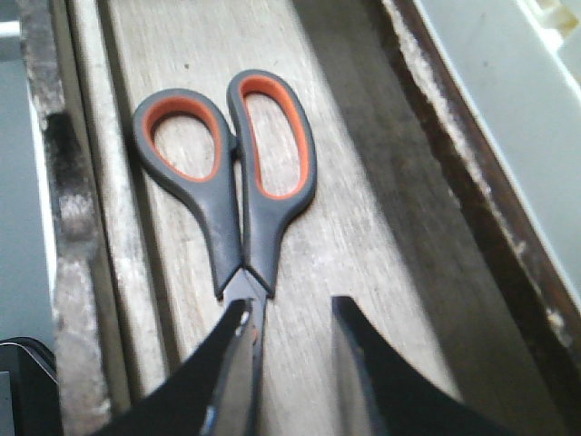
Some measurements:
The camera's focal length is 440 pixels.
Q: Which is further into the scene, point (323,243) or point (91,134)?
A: point (323,243)
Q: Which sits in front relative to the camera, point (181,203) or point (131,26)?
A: point (181,203)
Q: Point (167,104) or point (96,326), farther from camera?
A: point (167,104)
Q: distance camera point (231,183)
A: 190 millimeters
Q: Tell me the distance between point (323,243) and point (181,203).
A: 64 millimeters
